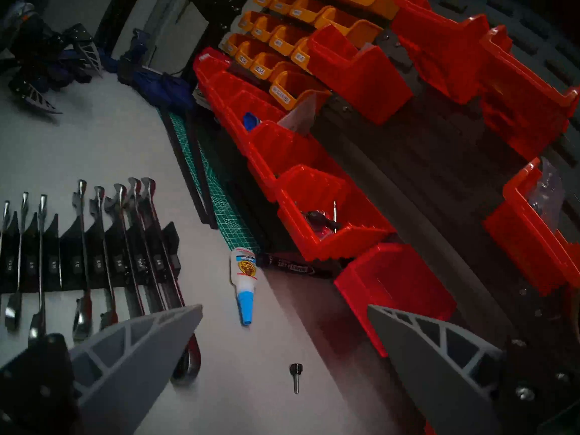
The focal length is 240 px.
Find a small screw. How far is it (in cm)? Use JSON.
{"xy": [295, 373], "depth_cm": 27.1}
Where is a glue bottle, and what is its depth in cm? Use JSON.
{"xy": [244, 284], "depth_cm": 29.9}
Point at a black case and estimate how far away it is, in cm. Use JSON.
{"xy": [54, 260], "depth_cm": 17.1}
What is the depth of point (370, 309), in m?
0.103
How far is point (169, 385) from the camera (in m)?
0.191
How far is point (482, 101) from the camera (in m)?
0.234
